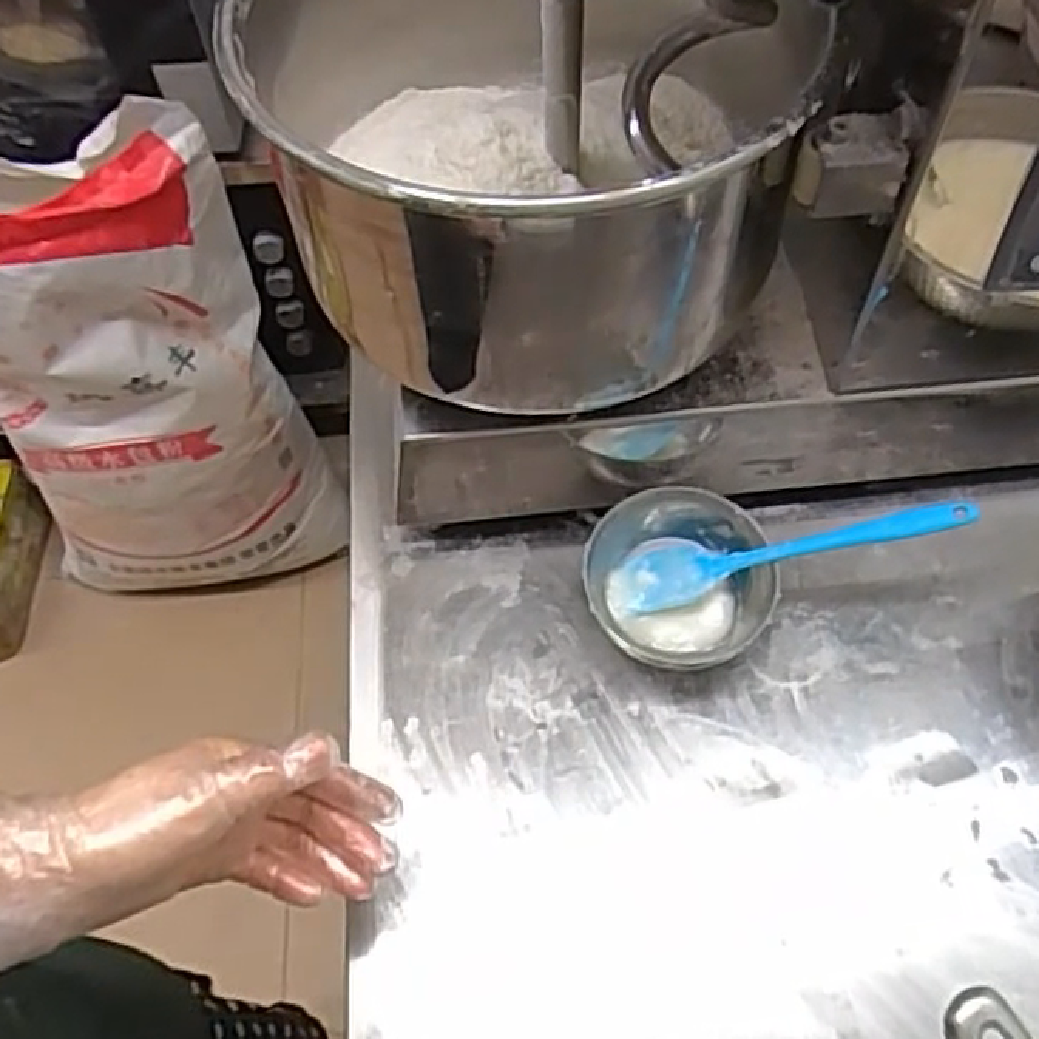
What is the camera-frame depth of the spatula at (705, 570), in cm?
58.3
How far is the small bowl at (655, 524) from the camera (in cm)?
60.3
